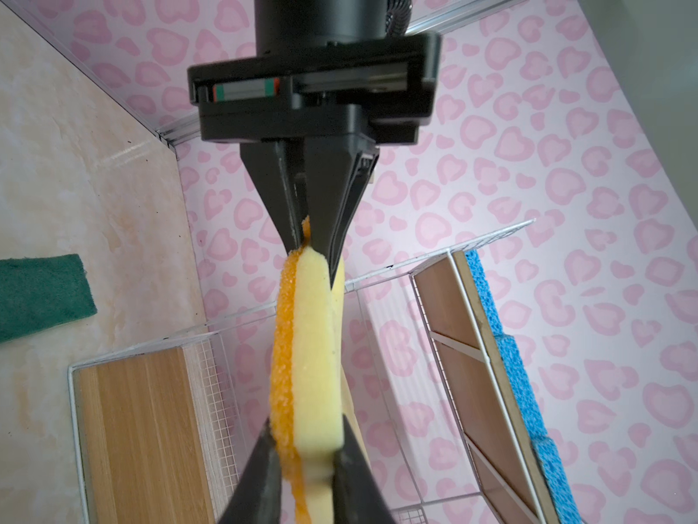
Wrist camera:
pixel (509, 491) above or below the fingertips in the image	below
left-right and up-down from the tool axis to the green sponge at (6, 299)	left by 26.2 cm, then down by 5.6 cm
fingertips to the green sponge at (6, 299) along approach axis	16.0 cm
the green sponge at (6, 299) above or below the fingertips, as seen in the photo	above
